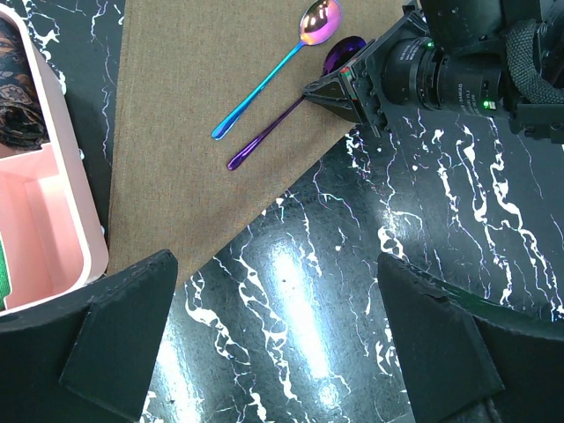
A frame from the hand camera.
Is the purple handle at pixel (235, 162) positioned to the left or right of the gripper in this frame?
Left.

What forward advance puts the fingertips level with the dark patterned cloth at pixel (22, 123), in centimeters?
Approx. 16.9cm.

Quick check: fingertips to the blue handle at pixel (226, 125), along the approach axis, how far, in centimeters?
Approx. 22.8cm.

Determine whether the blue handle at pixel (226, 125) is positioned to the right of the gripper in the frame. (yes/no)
No.

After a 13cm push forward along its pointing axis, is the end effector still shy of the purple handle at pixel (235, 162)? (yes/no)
Yes.

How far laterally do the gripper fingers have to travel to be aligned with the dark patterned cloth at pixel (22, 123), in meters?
Left 0.227m.

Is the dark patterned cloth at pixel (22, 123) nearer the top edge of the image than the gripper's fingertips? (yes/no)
Yes.

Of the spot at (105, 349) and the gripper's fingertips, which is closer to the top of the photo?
The gripper's fingertips.

